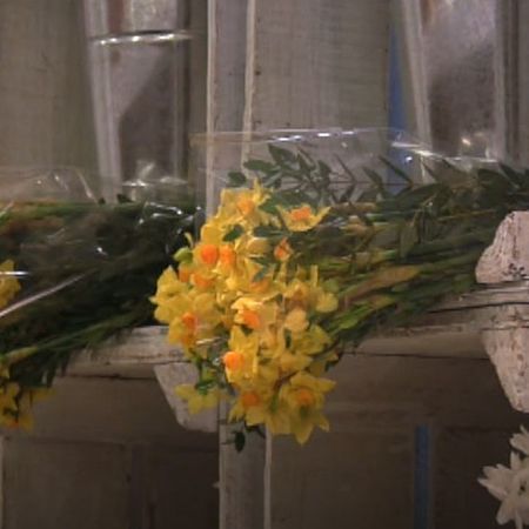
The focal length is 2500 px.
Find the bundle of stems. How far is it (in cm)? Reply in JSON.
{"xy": [388, 228], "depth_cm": 181.8}
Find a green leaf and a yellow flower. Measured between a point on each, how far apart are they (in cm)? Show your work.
Green leaf: at (407, 239), depth ≈ 179.0 cm
Yellow flower: at (306, 403), depth ≈ 180.8 cm
Gap in the image plane ≈ 13.9 cm
Depth gap = 180.8 − 179.0 = 1.8 cm
Distance = √(gap in the image plane² + depth gap²) = √(13.9² + 1.8²) = 14.0 cm
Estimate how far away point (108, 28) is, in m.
2.486
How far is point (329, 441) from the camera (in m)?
2.142
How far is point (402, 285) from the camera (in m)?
1.790
